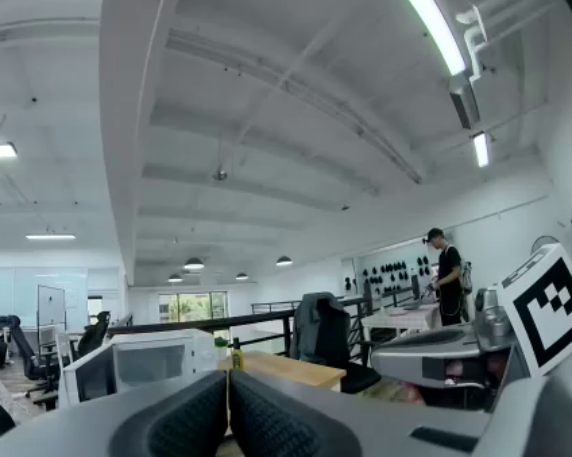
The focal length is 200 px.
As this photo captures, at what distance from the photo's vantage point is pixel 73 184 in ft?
9.206

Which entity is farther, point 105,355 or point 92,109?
point 92,109

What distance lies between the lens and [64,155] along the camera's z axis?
2.195 m

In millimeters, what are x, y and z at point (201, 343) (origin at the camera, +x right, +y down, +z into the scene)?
(-336, 479, 710)

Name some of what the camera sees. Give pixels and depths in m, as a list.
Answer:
- microwave [150, 364]: 0.609 m

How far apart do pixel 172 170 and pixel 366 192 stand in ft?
16.273

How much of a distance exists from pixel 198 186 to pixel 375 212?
5.558 meters

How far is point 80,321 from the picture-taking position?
3.334 m

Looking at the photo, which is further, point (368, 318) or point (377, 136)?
point (377, 136)

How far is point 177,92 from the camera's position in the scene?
7.513 feet

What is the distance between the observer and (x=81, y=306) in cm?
350.6

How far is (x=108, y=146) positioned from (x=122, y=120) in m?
0.247

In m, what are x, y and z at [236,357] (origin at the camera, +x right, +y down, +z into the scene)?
(-0.228, 0.673, 0.902)

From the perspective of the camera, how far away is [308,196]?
6.055 meters

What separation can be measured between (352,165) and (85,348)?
6.222m

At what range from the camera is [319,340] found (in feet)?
5.994

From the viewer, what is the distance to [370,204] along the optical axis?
23.047 feet

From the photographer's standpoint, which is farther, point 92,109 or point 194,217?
point 194,217
